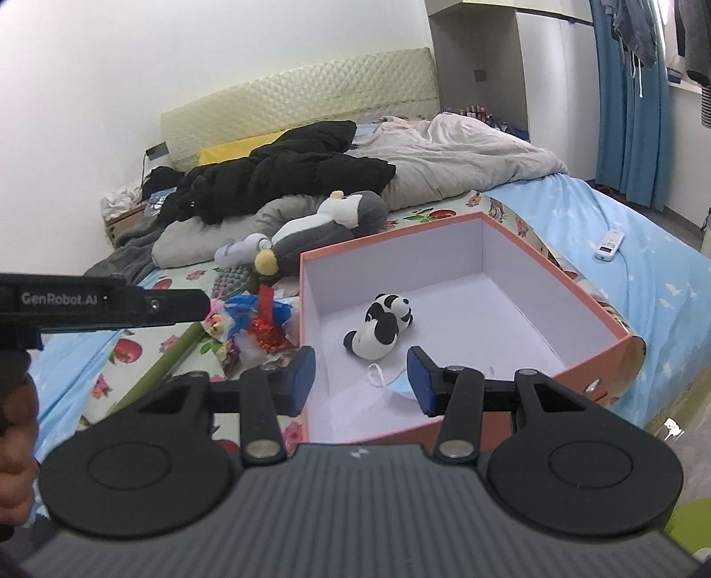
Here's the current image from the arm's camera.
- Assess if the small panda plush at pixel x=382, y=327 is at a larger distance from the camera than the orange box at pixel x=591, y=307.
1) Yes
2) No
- 1)
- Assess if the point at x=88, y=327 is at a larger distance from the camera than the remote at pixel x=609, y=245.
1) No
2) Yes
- 1)
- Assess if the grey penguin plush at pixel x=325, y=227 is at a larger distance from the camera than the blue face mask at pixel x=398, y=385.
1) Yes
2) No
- 1)
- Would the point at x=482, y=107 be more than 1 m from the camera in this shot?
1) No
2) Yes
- 2)
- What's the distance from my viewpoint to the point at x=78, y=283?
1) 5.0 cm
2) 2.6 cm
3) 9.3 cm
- 3)
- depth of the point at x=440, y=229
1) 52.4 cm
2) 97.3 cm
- 1)
